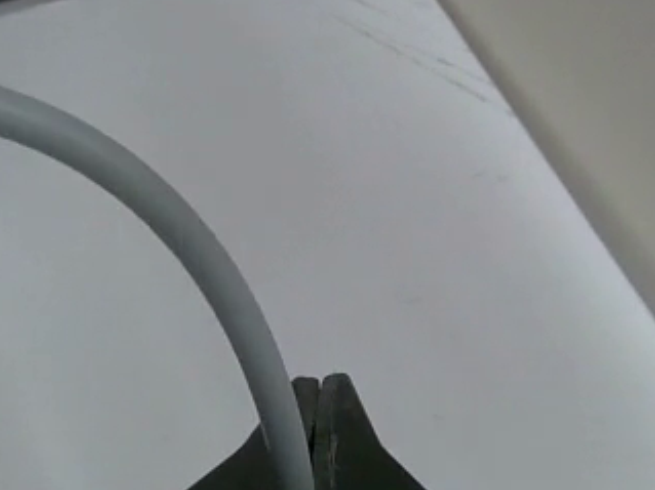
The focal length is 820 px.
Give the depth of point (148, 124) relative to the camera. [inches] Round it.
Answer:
approx. 26 inches
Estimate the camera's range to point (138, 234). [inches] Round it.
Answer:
approx. 24 inches
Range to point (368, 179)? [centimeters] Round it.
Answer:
approx. 66 centimeters
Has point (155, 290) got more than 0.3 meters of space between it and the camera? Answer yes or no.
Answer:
yes
